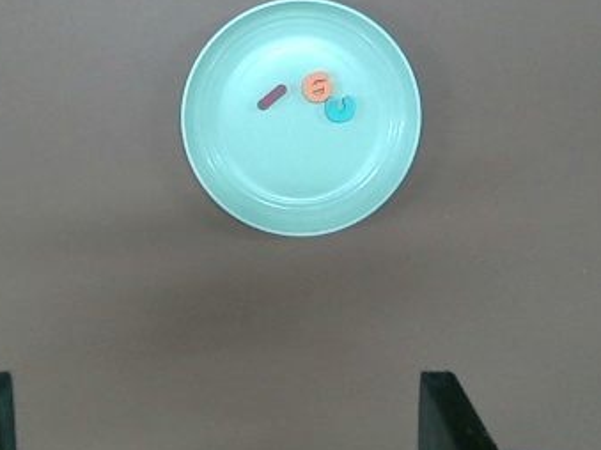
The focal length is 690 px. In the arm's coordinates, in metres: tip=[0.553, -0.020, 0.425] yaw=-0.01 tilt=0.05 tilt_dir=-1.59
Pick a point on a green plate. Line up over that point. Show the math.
Green plate: at (298, 172)
Where the gripper would land: (250, 131)
Error right in the picture ≈ 0.040 m
Error up in the picture ≈ -0.037 m
Picture right, in the arm's axes = (cos(yaw), sin(yaw)) = (cos(-0.01), sin(-0.01)) = (1.000, -0.010)
Picture up, in the arm's axes = (-sin(yaw), cos(yaw)) = (0.010, 1.000)
Move = error right * picture right + error up * picture up = 0.040 * (1.000, -0.010) + (-0.037) * (0.010, 1.000) = (0.040, -0.037) m
New position = tip + move = (0.553, -0.020) + (0.040, -0.037) = (0.593, -0.057) m
Distance to move = sqrt(0.040^2 + (-0.037)^2) = 0.054 m
Lined up to begin with (within 0.02 m)? 0.054 >= 0.02, so no
